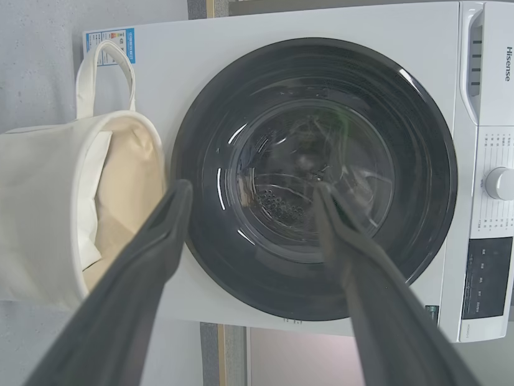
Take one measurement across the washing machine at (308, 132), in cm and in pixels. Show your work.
Real size ≈ 59.0 cm
Endpoints: (308, 10), (308, 332)
Size in pixels = 332 - 10 = 322 px
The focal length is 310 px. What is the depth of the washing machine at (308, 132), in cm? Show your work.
Distance from the camera = focal length · real size / size in pixels = 310 · 59.0 / 322 = 56.8 cm
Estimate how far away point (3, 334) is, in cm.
47.5
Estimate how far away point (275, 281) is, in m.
0.550
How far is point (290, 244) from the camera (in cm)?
58.9
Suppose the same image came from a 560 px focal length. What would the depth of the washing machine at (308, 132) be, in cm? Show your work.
Distance from the camera = focal length · real size / size in pixels = 560 · 59.0 / 322 = 102.6 cm
